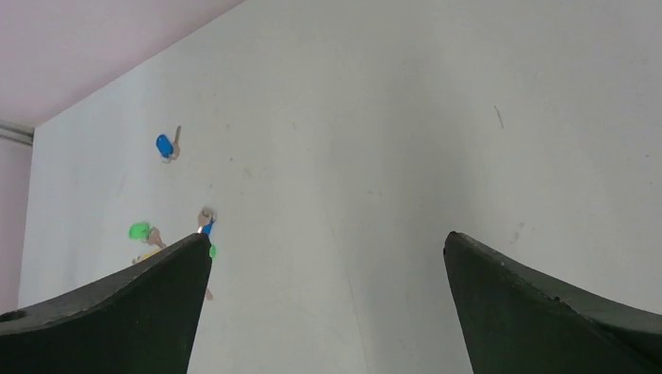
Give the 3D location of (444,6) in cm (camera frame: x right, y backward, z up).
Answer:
(12.5, -45.0, 19.9)

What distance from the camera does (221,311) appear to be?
0.502 metres

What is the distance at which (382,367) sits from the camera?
1.283 ft

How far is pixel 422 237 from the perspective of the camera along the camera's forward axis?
40.2cm

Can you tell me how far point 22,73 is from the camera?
0.699 m

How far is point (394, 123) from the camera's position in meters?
0.446

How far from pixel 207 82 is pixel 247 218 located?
23.3 centimetres

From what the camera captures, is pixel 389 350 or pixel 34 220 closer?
pixel 389 350

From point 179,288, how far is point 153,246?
518 millimetres

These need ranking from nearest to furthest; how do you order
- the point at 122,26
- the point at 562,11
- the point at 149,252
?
1. the point at 562,11
2. the point at 149,252
3. the point at 122,26

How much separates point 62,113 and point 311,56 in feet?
1.902

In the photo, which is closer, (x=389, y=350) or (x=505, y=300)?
(x=505, y=300)

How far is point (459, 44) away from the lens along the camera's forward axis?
431mm

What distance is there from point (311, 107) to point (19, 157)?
29.03 inches

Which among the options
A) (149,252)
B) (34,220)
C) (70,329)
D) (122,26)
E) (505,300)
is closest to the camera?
(70,329)

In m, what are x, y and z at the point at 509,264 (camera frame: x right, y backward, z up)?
(0.049, -0.110, -0.021)

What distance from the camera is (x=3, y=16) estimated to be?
58.8 centimetres

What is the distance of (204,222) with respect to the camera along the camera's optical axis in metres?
0.545

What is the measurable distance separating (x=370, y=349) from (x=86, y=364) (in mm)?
364

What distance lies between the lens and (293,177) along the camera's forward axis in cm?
49.4

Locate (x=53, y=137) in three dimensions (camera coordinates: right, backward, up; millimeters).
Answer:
(-552, -799, 99)

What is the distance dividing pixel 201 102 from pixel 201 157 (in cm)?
9.0

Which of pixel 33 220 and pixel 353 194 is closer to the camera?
pixel 353 194
